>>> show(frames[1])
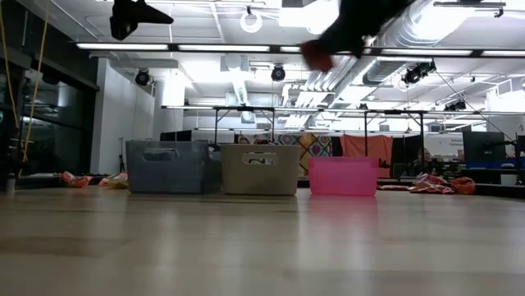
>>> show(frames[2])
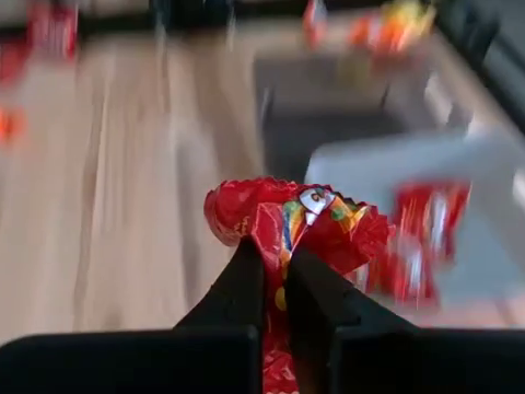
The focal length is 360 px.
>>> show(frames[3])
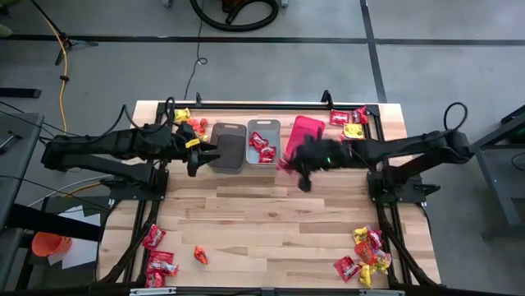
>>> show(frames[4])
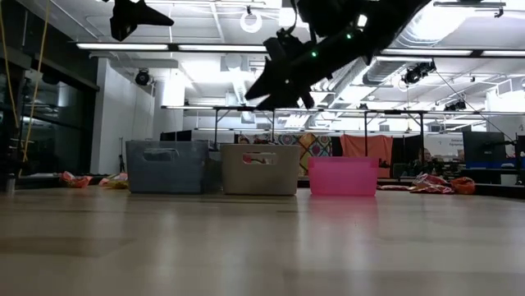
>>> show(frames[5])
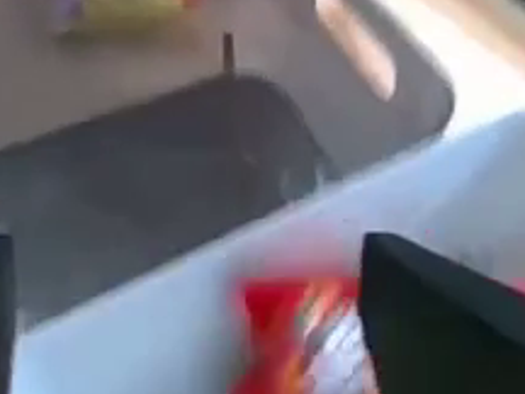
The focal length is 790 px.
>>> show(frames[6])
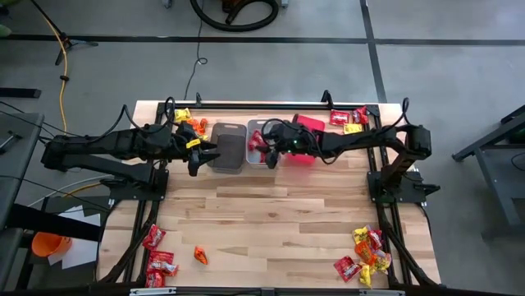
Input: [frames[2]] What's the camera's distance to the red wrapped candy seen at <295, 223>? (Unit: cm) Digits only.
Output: 10
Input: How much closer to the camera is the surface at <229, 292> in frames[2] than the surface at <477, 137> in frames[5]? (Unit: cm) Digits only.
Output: 17
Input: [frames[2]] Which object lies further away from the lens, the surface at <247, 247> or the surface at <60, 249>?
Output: surface at <60, 249>
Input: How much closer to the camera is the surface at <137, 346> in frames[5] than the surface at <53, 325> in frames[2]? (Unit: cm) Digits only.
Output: 8
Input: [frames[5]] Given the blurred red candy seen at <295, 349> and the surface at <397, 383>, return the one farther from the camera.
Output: blurred red candy seen at <295, 349>
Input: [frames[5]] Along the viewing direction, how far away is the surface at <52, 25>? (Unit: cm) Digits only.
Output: 35
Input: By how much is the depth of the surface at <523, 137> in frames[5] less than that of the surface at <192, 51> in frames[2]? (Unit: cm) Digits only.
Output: 28
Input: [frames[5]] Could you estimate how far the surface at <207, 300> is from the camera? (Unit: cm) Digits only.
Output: 22
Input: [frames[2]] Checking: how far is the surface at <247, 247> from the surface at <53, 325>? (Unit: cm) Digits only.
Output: 28
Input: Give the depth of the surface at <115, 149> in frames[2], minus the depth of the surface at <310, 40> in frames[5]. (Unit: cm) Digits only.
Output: 9
